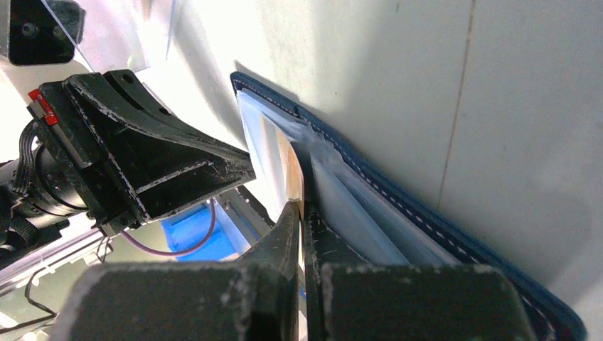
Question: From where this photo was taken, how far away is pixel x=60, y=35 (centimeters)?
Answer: approximately 20 centimeters

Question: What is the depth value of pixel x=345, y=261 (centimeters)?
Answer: approximately 8 centimeters

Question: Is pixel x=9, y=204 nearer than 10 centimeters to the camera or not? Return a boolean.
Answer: false

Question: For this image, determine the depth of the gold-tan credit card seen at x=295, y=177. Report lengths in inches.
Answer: approximately 5 inches

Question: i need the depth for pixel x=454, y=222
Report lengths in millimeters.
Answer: approximately 80 millimeters

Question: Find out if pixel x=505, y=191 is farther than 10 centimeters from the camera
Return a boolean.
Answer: false

